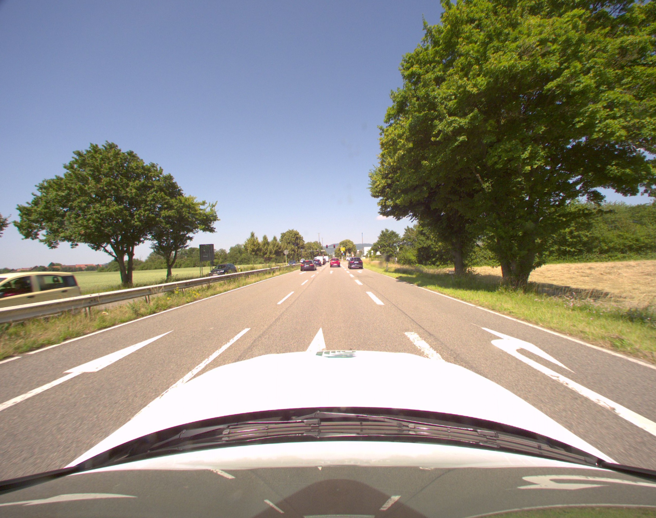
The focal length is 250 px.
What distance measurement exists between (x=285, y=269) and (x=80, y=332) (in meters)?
23.8

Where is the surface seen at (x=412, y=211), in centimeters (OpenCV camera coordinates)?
(627, -356, 1925)

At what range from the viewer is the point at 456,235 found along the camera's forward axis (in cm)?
1748

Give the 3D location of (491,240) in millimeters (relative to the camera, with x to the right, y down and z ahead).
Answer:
(6909, -742, 10675)

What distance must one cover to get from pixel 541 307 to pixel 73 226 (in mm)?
28837

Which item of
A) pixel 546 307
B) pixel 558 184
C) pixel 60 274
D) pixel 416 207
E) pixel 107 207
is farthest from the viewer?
pixel 107 207

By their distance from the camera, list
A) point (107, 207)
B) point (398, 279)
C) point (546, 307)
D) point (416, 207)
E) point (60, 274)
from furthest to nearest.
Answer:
point (107, 207) > point (416, 207) > point (398, 279) > point (60, 274) > point (546, 307)

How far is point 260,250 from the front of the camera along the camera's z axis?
213 ft

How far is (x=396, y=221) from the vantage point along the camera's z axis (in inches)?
815

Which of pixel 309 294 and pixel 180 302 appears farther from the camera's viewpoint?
pixel 309 294

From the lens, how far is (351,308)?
7.38 meters

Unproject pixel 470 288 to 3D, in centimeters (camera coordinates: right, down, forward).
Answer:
(623, 138, 1108)

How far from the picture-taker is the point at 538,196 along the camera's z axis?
9.06m

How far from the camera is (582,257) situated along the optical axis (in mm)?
39839

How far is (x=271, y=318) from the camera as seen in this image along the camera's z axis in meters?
6.26

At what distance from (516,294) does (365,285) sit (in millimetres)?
6560

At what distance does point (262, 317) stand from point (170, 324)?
2.15m

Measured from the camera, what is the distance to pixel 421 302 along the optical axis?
8.05m

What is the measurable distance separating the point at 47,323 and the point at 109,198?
22937 millimetres

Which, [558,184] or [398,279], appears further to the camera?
[398,279]

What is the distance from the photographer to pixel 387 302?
8.27m

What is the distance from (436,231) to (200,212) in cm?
2626

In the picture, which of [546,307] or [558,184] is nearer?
[546,307]
